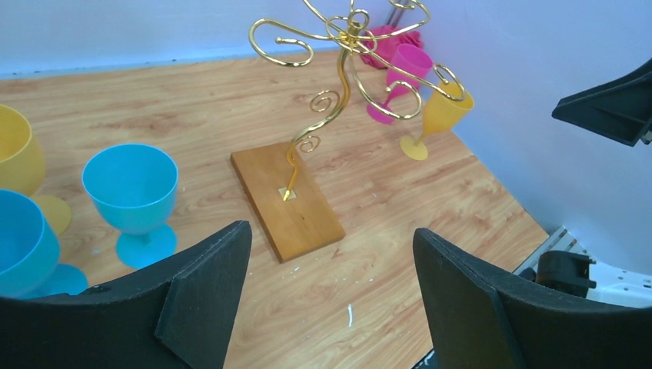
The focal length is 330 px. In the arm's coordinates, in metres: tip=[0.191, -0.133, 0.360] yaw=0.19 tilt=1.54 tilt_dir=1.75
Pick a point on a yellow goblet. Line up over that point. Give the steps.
Yellow goblet: pixel (21, 151)
Spot straight below the gripper: (243, 366)
Offset right in the image ≈ -0.251 m
Offset up in the image ≈ 0.134 m
Image right, in the arm's axes = (cos(yaw), sin(yaw)) = (cos(0.19), sin(0.19)) = (0.982, 0.189)
Image up, in the arm's axes = (-sin(yaw), cos(yaw)) = (-0.189, 0.982)
Move = offset right × image right + offset up × image up = -0.251 × (0.982, 0.189) + 0.134 × (-0.189, 0.982) = (-0.272, 0.084) m
New position = tip + move = (0.191, -0.133) + (-0.272, 0.084) = (-0.081, -0.049) m
Length of the move = √((-0.272)² + 0.084²) = 0.285 m
Already lined up (within 0.02 m)? 0.285 ≥ 0.02, so no
